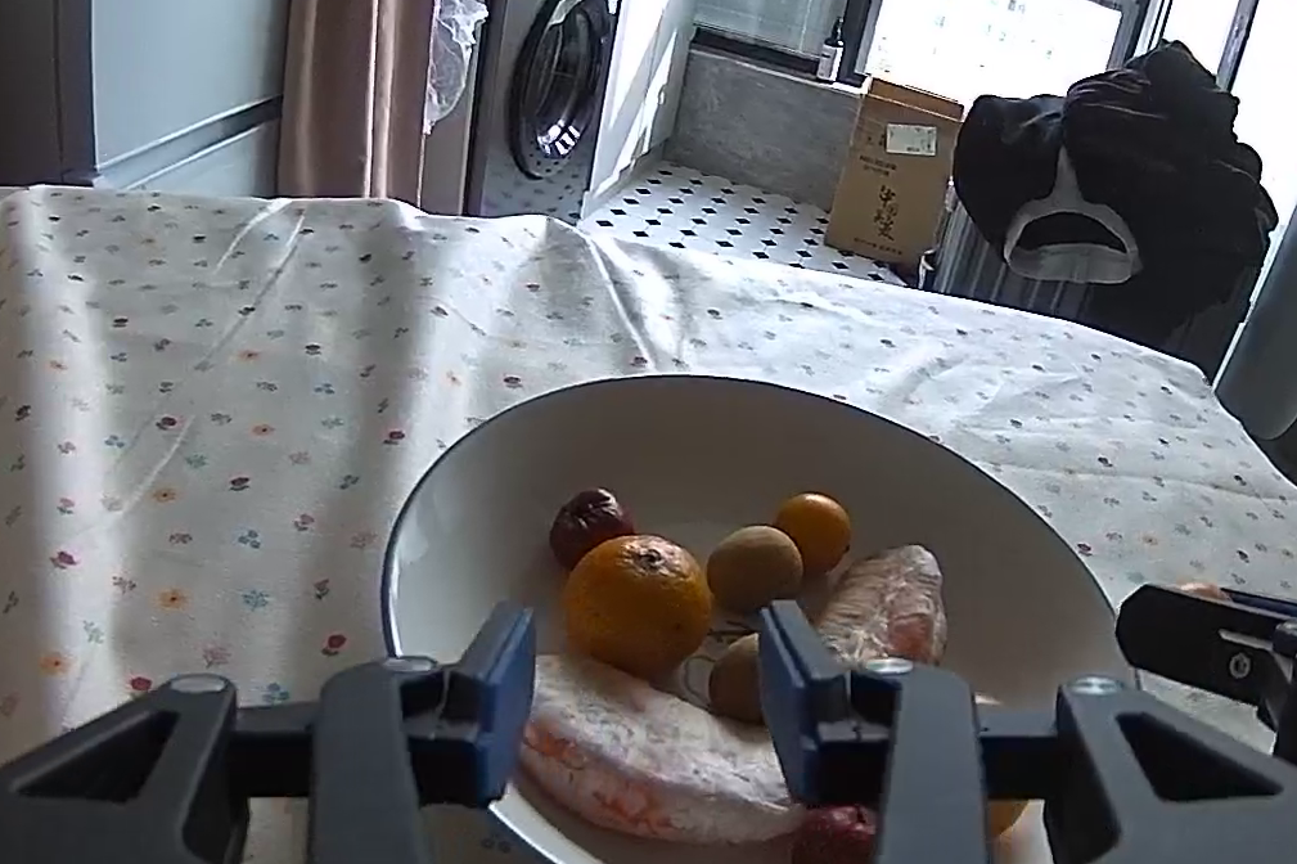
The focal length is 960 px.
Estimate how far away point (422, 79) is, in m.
1.243
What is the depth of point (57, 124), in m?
0.799
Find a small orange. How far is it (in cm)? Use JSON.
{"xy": [636, 603], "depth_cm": 23.8}
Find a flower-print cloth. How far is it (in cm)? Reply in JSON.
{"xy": [100, 446], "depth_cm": 28.5}
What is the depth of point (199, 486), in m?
0.284
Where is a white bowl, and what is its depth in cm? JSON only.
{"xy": [701, 458], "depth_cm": 31.1}
